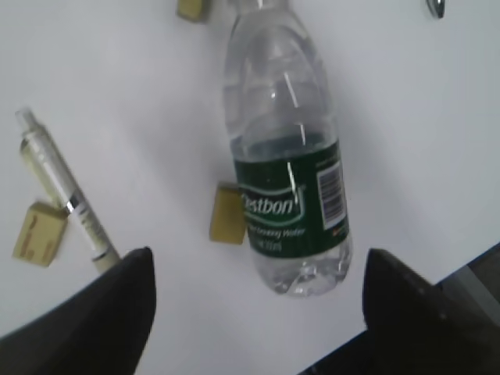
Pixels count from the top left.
fingertips to the bottle at (282, 130) along approach axis (millimeters)	80
finger alignment to the bottle at (282, 130) (millimeters)	right: 13 and up: 26
distance, fingertips to the eraser at (37, 245) (millimeters)	166
